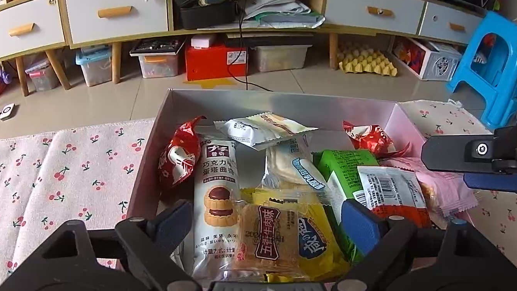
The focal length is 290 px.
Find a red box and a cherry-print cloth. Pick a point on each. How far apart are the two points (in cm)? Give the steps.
Red box: at (218, 61), depth ≈ 98.3 cm
Cherry-print cloth: at (20, 187), depth ≈ 20.5 cm
Gap across the image ≈ 32.4 cm
Depth gap = 98.3 - 20.5 = 77.8 cm
Total distance = sqrt(gap across the image^2 + depth gap^2) = sqrt(32.4^2 + 77.8^2) = 84.3 cm
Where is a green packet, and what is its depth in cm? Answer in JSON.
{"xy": [336, 166], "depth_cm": 21.5}
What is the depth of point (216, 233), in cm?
17.3
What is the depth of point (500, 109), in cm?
91.2
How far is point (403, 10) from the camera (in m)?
1.002
